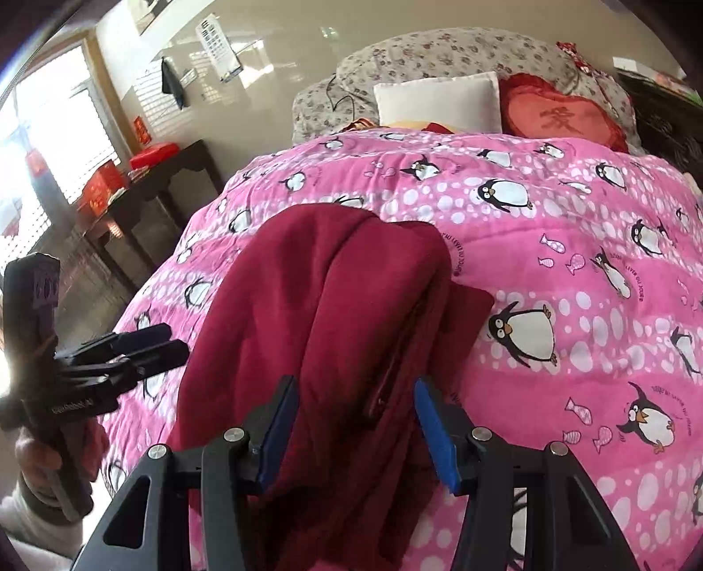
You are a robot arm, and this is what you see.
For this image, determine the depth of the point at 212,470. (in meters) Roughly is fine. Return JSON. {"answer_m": 0.05}
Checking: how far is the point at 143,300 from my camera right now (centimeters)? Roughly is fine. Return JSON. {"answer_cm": 36}
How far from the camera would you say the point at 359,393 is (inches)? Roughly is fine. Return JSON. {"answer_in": 5}
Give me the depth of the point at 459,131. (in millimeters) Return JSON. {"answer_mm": 626}
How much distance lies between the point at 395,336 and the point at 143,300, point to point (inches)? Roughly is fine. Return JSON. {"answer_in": 17}
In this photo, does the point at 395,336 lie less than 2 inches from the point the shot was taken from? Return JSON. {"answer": false}
